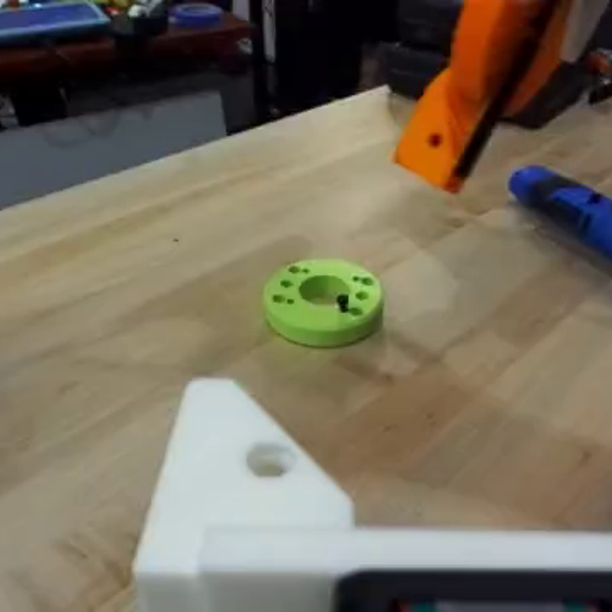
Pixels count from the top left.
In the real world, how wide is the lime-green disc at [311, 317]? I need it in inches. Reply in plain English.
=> The width of the lime-green disc at [311, 317] is 3.4 in.
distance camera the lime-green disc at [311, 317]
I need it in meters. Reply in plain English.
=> From where the picture was taken, the lime-green disc at [311, 317] is about 0.437 m away.
